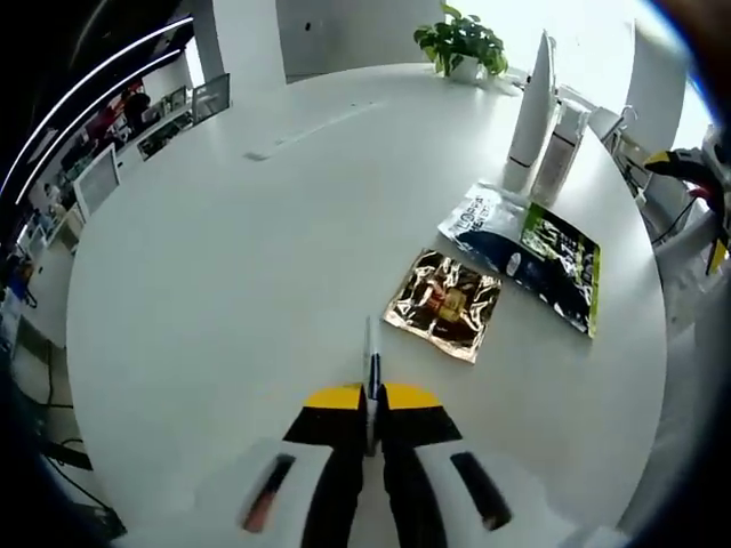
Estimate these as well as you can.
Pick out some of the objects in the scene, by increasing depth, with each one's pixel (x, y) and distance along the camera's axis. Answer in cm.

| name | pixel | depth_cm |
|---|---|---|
| gold foil packet | [441, 300] | 14.8 |
| black snack pouch | [513, 235] | 17.3 |

